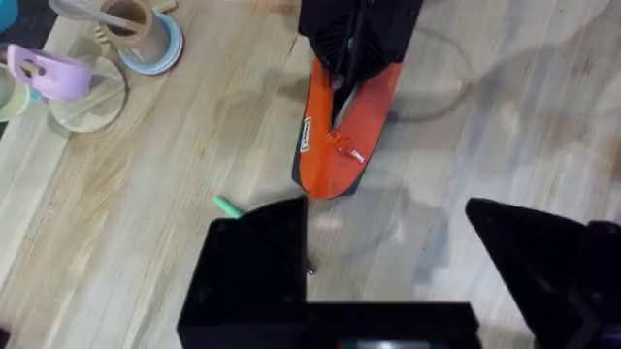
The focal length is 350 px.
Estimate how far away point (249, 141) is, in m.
0.430
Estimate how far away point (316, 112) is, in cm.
34.9
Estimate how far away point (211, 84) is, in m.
0.443
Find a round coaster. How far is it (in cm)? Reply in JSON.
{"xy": [87, 114], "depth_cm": 44.2}
